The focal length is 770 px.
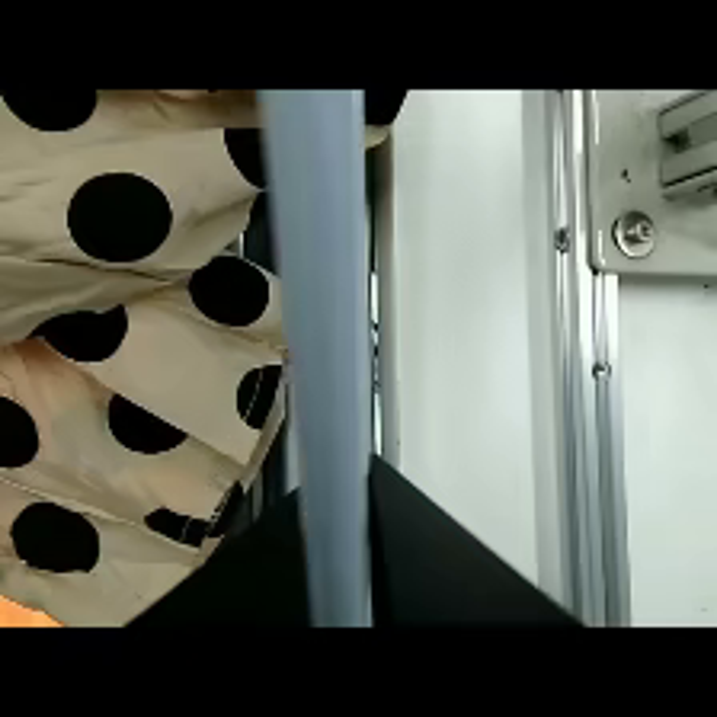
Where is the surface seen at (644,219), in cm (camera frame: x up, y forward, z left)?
(6.1, 30.8, -12.5)

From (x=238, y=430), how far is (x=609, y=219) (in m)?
0.169

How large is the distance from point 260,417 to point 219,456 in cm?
2.0

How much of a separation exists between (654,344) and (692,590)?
0.356 feet

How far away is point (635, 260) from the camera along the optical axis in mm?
309

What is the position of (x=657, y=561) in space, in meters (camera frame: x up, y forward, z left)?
(-0.081, 0.328, -0.138)

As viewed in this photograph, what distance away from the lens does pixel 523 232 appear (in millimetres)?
314

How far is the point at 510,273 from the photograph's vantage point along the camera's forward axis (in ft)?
1.026

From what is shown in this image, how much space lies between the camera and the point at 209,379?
263 millimetres

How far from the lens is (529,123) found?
312 millimetres

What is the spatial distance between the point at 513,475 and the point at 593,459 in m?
0.033

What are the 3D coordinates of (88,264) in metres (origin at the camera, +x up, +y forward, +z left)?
(0.032, 0.231, 0.074)

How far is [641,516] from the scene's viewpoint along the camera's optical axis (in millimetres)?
327

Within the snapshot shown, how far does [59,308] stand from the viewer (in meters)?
0.237

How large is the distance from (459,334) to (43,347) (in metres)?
0.155

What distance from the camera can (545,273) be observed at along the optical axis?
316mm

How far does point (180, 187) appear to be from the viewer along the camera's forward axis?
0.238 meters

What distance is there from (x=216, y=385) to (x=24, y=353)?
2.48 inches
